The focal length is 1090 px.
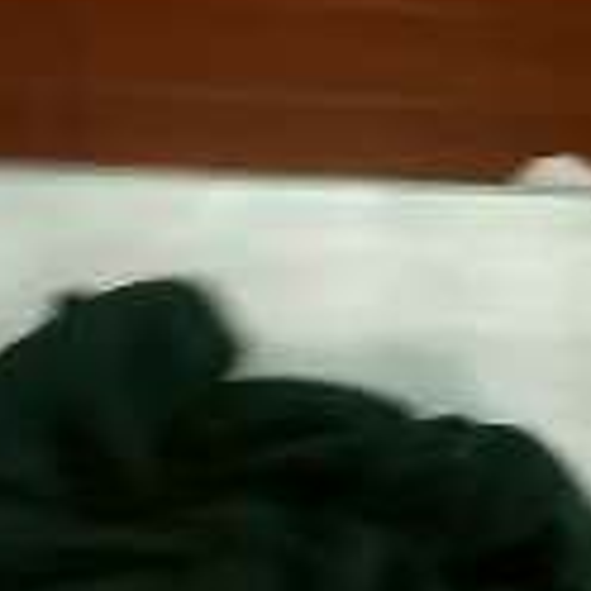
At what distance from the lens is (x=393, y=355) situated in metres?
0.430

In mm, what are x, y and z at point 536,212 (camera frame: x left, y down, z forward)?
(-100, -34, 466)

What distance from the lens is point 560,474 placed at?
41.1 cm

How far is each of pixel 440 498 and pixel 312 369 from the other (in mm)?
70

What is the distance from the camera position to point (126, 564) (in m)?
0.367

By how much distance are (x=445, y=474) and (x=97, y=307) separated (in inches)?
5.53

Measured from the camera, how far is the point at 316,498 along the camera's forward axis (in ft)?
1.296

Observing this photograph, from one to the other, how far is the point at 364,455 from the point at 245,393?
49 millimetres

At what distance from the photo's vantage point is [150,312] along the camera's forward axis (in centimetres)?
40.3

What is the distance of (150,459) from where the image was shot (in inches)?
15.11

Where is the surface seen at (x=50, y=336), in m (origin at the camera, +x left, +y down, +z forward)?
(0.088, 0.014, 0.390)

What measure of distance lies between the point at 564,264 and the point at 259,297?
131 mm

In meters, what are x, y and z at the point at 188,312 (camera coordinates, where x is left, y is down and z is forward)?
(0.040, 0.006, 0.408)

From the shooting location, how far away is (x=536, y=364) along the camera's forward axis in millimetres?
443

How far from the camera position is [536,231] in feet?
1.520

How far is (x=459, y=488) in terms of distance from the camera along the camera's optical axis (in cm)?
39.5

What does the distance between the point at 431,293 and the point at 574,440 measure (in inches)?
3.22

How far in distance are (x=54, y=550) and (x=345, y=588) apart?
0.102m
